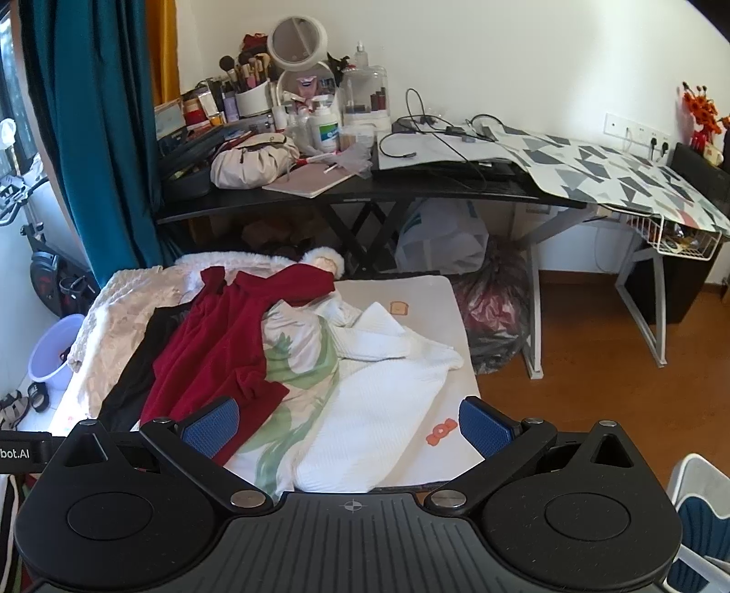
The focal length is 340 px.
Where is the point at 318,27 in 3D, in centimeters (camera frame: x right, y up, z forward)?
(-8.8, 88.7, 76.1)

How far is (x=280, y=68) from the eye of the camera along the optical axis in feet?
2.90

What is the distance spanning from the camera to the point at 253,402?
540 millimetres

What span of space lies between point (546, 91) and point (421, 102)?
530 mm

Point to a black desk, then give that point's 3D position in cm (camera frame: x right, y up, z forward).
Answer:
(365, 192), at (4.0, 28.1, 73.1)

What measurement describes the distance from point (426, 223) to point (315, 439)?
0.84 m

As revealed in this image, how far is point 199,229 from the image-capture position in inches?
42.77

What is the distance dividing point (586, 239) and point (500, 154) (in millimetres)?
1045

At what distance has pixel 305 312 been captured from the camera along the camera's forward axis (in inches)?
25.68

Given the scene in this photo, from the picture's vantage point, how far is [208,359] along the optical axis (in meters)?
0.59

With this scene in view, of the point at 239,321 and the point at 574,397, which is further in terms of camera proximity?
the point at 574,397

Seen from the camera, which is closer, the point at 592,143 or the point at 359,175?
the point at 359,175

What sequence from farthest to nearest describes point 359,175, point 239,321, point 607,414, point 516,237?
1. point 516,237
2. point 607,414
3. point 359,175
4. point 239,321

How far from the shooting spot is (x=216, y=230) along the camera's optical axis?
1.20 meters

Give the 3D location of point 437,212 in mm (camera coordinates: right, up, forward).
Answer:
(308, 361, 1111)

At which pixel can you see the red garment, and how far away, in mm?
(215, 347), 606 mm

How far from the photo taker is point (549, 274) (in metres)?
1.52

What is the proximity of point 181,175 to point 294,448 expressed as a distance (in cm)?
77.0

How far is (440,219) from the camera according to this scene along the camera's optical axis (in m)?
1.10
